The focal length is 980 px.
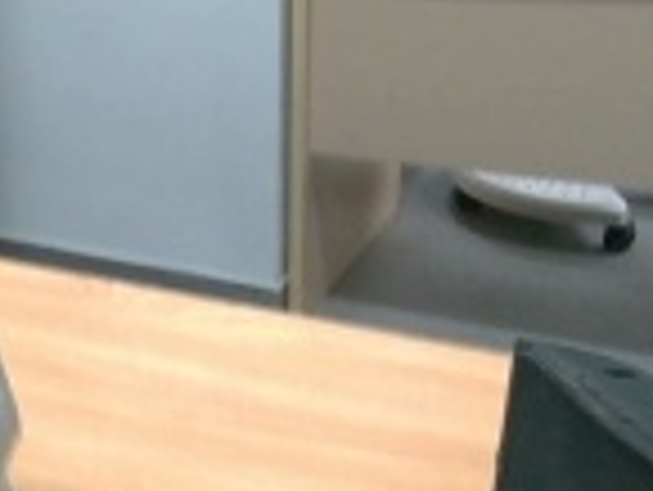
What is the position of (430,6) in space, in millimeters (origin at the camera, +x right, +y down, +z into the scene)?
(130, -320, 1424)

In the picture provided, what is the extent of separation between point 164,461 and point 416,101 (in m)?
1.140

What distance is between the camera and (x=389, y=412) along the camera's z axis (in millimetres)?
443

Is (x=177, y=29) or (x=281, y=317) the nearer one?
(x=281, y=317)

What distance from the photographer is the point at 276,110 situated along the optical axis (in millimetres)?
1536

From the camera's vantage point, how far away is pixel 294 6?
1479 mm

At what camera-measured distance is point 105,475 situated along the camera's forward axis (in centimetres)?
38.8

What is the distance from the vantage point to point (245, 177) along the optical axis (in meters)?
1.598

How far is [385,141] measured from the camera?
152.7 centimetres

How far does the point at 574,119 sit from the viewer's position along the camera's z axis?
1.421 metres

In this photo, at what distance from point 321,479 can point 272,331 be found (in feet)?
0.403

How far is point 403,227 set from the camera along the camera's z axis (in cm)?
203.3

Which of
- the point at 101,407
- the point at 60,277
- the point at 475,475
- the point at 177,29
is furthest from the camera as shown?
the point at 177,29

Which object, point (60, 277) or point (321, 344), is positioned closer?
point (321, 344)

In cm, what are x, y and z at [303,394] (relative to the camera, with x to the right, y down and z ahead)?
(-1.1, 6.8, 45.3)

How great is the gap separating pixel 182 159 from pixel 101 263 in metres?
0.263

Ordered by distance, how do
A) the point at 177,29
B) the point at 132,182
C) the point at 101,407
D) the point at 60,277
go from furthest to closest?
the point at 132,182
the point at 177,29
the point at 60,277
the point at 101,407

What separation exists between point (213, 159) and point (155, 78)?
0.159 m

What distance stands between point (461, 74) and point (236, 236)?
0.440 meters

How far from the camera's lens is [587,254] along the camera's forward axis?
6.313ft

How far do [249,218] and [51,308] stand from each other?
110.6cm

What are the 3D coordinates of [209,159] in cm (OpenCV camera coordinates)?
(-19.3, -13.8, 160.2)
